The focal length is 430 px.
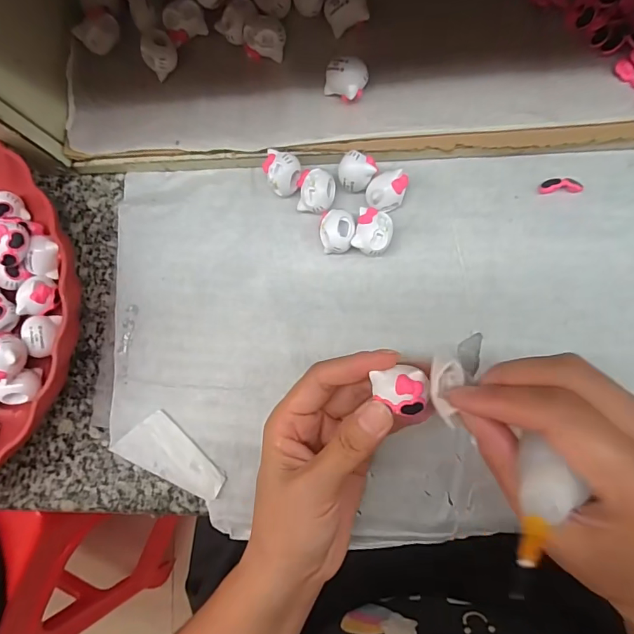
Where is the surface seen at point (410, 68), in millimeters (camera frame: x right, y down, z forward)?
(57, -152, 264)

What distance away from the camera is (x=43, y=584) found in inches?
23.44

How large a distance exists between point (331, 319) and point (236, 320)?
0.192 ft

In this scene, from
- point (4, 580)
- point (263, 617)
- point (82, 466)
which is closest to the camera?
point (263, 617)

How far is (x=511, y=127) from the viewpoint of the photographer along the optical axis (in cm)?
24.5

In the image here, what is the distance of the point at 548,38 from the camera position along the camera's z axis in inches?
9.98

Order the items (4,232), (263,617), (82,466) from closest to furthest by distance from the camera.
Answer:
(263,617), (4,232), (82,466)

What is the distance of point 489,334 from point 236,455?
0.165m

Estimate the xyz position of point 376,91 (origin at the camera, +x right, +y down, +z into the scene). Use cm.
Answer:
(3.6, -13.6, 26.2)

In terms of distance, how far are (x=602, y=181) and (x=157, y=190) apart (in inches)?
10.58

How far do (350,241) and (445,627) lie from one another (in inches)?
8.44

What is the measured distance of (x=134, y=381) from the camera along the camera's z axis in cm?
27.3

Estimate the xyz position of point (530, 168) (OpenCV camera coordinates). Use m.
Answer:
(0.126, -0.088, 0.256)

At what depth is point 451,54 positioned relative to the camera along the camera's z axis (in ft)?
0.871

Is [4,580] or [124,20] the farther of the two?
[4,580]

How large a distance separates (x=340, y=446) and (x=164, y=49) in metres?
0.253

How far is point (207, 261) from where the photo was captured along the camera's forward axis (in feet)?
0.898

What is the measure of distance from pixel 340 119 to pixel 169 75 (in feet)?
0.376

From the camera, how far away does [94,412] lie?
0.277 meters

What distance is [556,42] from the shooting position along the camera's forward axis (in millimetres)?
252

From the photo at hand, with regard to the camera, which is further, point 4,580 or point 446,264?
point 4,580

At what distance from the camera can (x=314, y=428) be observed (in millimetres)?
220
